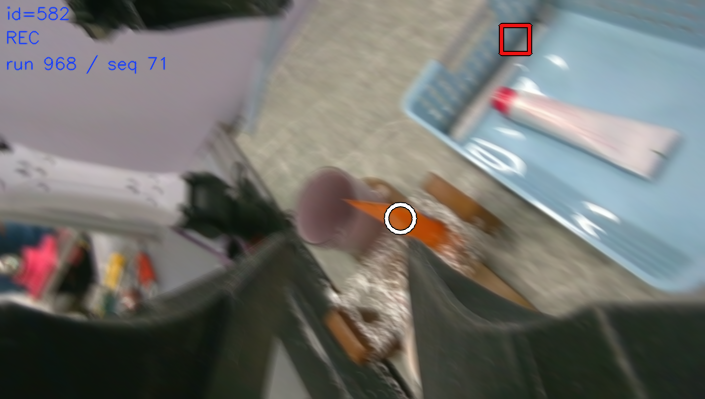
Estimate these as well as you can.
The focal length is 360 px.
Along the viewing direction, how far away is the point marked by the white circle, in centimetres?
28.1
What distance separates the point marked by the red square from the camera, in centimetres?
42.6
